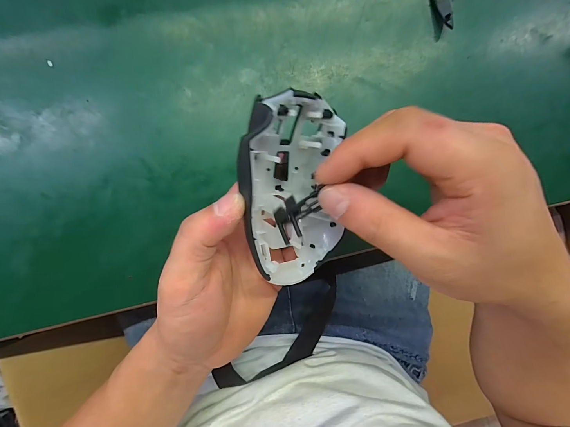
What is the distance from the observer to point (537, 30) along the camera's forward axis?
0.974ft

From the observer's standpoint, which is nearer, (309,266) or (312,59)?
(309,266)

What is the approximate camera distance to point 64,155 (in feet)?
0.831

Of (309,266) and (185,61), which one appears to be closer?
(309,266)

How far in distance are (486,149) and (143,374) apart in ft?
0.798

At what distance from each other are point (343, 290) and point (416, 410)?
6.51 inches

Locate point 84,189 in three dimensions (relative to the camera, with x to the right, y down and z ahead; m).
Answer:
(-0.176, -0.021, 0.257)

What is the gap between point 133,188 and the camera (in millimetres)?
263

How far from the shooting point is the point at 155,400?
20.7cm

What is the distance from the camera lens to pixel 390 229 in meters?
0.148

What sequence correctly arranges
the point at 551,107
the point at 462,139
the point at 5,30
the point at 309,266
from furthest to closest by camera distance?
1. the point at 551,107
2. the point at 5,30
3. the point at 309,266
4. the point at 462,139

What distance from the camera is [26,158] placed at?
0.821ft

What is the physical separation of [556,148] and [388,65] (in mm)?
207

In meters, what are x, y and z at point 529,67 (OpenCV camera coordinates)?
(0.248, -0.148, 0.297)

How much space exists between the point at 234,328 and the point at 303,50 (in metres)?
0.248

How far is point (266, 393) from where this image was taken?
0.873ft

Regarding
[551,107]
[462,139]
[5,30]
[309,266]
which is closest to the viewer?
[462,139]

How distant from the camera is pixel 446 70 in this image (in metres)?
0.291

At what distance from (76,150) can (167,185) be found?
81mm

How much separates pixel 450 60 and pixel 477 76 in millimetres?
34

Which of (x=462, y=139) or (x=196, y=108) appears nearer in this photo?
(x=462, y=139)

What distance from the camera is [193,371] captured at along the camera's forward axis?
20.8 centimetres

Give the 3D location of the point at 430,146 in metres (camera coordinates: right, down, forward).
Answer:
(0.062, -0.028, 0.125)
